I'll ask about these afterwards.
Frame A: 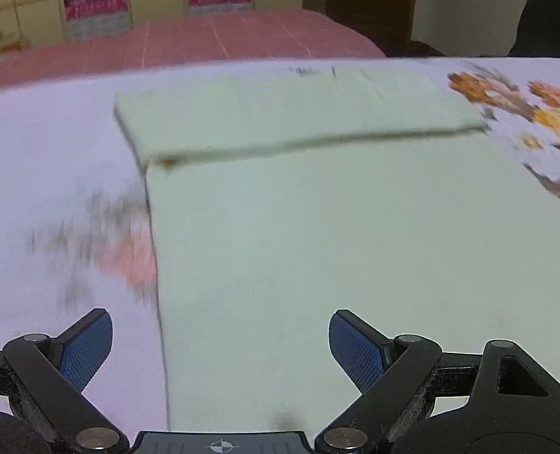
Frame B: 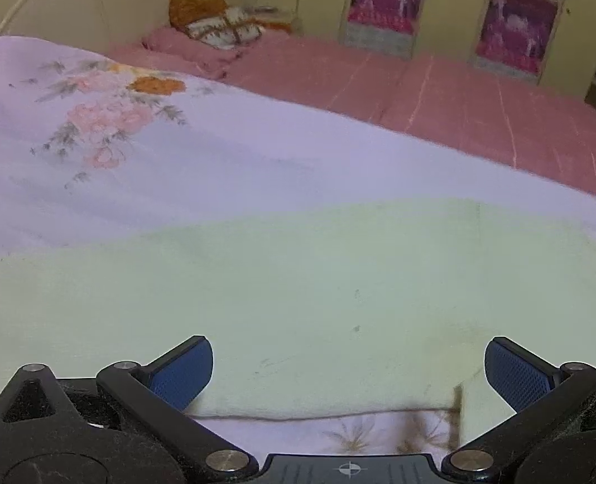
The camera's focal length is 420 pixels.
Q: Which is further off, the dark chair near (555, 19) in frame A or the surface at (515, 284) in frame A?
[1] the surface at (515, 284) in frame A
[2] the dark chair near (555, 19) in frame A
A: [2] the dark chair near (555, 19) in frame A
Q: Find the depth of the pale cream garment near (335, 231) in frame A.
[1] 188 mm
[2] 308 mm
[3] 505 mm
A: [2] 308 mm
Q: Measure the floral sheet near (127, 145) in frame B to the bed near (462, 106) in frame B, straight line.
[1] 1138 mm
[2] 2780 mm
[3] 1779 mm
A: [1] 1138 mm
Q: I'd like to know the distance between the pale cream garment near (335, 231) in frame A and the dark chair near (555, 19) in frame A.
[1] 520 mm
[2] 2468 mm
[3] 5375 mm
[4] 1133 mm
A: [2] 2468 mm
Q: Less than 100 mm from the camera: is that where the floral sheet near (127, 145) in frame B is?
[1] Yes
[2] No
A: [2] No
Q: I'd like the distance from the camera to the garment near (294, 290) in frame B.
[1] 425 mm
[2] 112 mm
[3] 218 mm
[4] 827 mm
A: [3] 218 mm
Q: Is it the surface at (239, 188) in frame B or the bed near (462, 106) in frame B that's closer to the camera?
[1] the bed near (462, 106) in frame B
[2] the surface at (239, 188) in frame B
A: [2] the surface at (239, 188) in frame B
